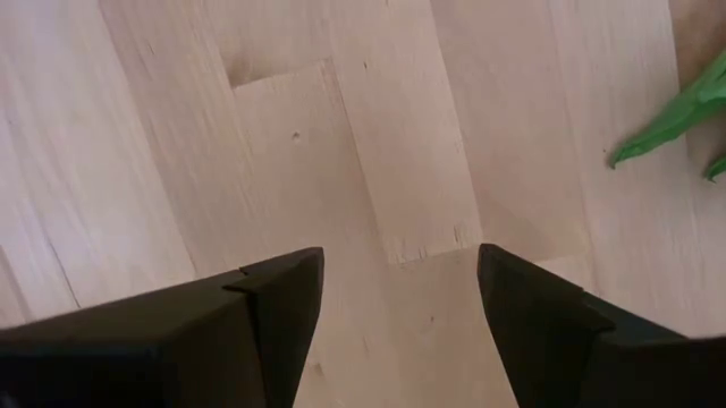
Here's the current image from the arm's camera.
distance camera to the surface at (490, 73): 6 in
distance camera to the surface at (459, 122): 6 in
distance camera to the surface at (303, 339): 4 in
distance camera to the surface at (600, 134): 6 in
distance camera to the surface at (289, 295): 3 in
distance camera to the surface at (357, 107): 6 in
